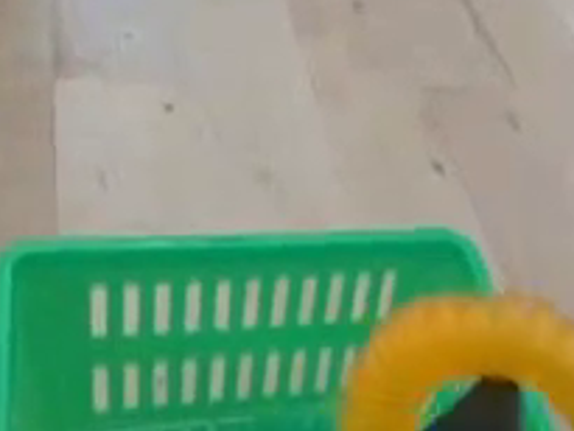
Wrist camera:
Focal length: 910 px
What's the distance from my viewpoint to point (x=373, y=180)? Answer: It's 33.0 cm away.
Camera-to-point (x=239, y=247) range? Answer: Roughly 21.9 cm from the viewpoint.
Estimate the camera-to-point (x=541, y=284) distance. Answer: Roughly 30.1 cm.
